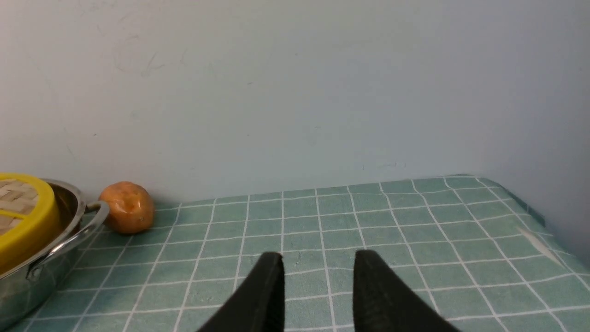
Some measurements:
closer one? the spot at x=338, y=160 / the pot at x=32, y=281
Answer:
The closer one is the pot at x=32, y=281.
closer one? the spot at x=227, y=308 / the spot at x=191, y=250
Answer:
The closer one is the spot at x=227, y=308.
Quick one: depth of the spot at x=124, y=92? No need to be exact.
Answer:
Its depth is about 0.54 m.
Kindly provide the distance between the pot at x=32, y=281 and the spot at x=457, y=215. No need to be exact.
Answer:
0.46 m
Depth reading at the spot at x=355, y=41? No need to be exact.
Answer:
0.52 m from the camera.
